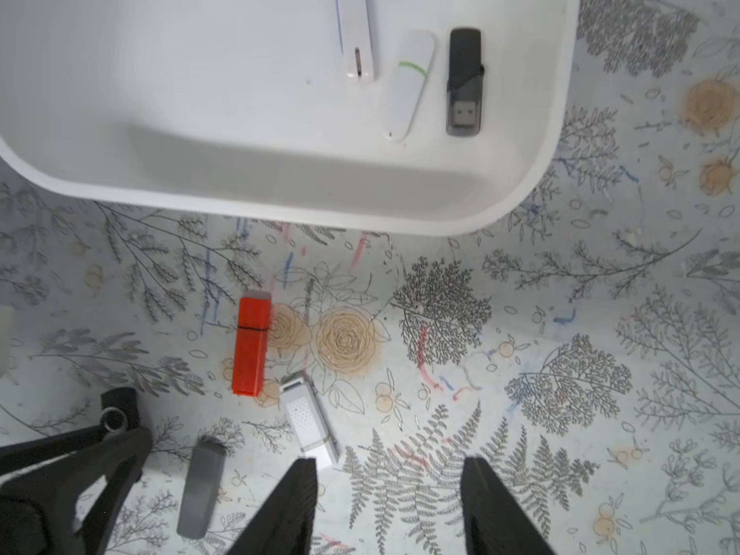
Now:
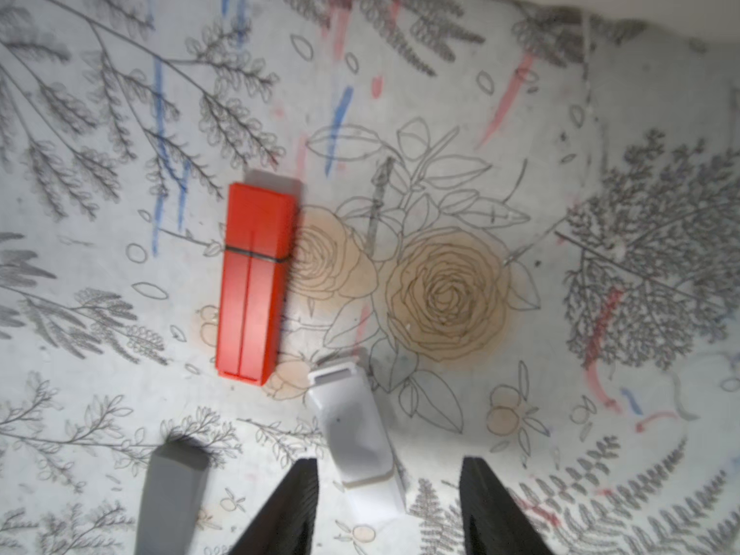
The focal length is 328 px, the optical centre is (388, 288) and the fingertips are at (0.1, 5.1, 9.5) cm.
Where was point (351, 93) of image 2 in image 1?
[293, 254]
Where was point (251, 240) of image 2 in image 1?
[250, 321]
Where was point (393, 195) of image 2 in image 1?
[315, 295]
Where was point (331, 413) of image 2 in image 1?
[292, 407]
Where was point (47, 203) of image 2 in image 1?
[149, 315]
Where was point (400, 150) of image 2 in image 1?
[316, 275]
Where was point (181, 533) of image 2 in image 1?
[207, 506]
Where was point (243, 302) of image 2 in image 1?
[246, 352]
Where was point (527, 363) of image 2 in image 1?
[390, 369]
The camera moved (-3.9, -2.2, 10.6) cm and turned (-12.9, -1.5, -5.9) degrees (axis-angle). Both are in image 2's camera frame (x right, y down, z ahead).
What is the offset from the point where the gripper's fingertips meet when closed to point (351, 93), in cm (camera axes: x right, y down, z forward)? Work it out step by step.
Same point in image 1: (293, 254)
Lens distortion: small, but non-square pixels can throw off triangulation
Estimated depth ≈ 8.6 cm
Right of the camera ≈ -1.0 cm
Down from the camera ≈ -4.8 cm
From the fingertips = (right, down, depth) - fingertips = (-1.0, -4.8, 8.6) - (0.1, 5.1, 9.5) = (-1.1, -9.9, -0.9) cm
Would closing now pinch that exact spot? no
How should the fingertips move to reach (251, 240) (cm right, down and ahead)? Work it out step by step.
Same point in image 1: (250, 321)
Lens distortion: small
With the camera's turn undone = (250, 321) rotated by (12.9, 1.5, 5.9) degrees = (260, 233)
Disparity in x = 260 - 251 = 9 px, too small to triangulate
Estimated depth ≈ 8.9 cm
Right of the camera = (x - centre x) * depth / focal length = (251 - 388) * 8.9 / 328 = -3.7 cm
Down from the camera = (y - centre y) * depth / focal length = (240 - 288) * 8.9 / 328 = -1.3 cm
From the fingertips = (right, down, depth) - fingertips = (-3.7, -1.3, 8.9) - (0.1, 5.1, 9.5) = (-3.8, -6.4, -0.6) cm
Would closing now pinch that exact spot? no
